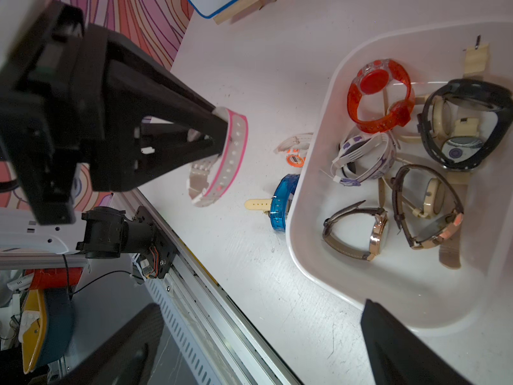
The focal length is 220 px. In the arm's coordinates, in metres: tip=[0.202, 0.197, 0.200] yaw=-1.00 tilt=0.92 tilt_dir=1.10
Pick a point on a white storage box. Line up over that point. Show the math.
White storage box: at (436, 298)
Where the gripper would land: (344, 288)
Gap right in the picture ≈ 0.070 m
Gap up in the picture ≈ -0.007 m
Picture right, in the arm's axes = (cos(yaw), sin(yaw)) = (cos(-1.00), sin(-1.00)) = (0.540, -0.841)
Picture up, in the arm's axes = (-sin(yaw), cos(yaw)) = (0.841, 0.540)
Move = gap right · picture right + gap up · picture up = 0.070 · (0.540, -0.841) + (-0.007) · (0.841, 0.540) = (0.032, -0.063) m
Goal = tip + move = (0.202, 0.197) + (0.032, -0.063) = (0.234, 0.134) m
Length of the move = √(0.032² + (-0.063)²) = 0.071 m
Lined up to begin with (within 0.02 m)? 0.071 ≥ 0.02, so no
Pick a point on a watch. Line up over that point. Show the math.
Watch: at (378, 235)
Where the gripper would land: (344, 288)
Gap right in the picture ≈ 0.031 m
Gap up in the picture ≈ 0.047 m
Picture right, in the arm's axes = (cos(yaw), sin(yaw)) = (cos(-1.00), sin(-1.00)) = (0.540, -0.841)
Picture up, in the arm's axes = (-sin(yaw), cos(yaw)) = (0.841, 0.540)
Move = gap right · picture right + gap up · picture up = 0.031 · (0.540, -0.841) + 0.047 · (0.841, 0.540) = (0.056, -0.001) m
Goal = tip + move = (0.202, 0.197) + (0.056, -0.001) = (0.258, 0.196) m
Length of the move = √(0.056² + (-0.001)²) = 0.056 m
Lined up to begin with (within 0.02 m)? 0.056 ≥ 0.02, so no
